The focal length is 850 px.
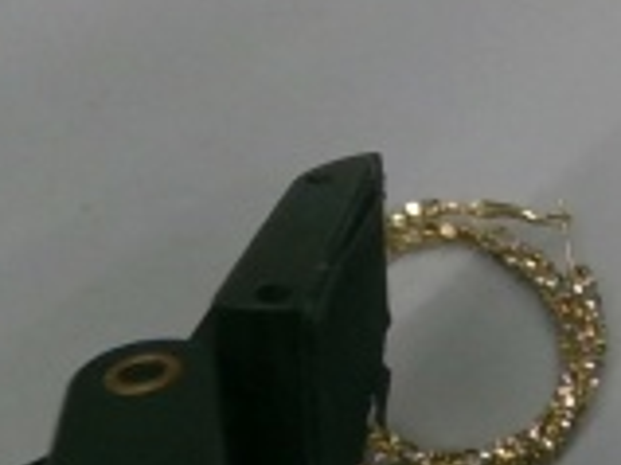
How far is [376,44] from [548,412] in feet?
0.240

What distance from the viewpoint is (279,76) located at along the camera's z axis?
0.514 ft

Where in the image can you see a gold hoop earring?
(497, 361)

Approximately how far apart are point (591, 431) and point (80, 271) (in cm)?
8.4

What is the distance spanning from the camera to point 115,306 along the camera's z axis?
0.471 ft

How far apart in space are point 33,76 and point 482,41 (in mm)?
81

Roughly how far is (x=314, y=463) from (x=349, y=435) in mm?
10

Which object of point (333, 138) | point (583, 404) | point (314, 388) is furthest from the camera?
point (333, 138)

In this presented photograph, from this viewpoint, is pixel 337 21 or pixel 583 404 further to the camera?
pixel 337 21

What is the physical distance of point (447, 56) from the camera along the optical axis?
0.504ft

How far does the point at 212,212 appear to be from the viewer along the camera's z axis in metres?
0.148

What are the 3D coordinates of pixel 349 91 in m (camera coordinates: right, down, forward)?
(0.007, -0.025, 0.153)

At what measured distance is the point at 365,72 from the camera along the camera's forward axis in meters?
0.155

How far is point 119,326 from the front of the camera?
14.2 cm

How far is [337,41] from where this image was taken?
6.22 inches

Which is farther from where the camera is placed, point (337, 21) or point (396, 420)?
point (337, 21)

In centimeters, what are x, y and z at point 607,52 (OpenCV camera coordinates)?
(5.5, -3.3, 14.9)

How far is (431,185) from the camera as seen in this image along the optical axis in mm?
144
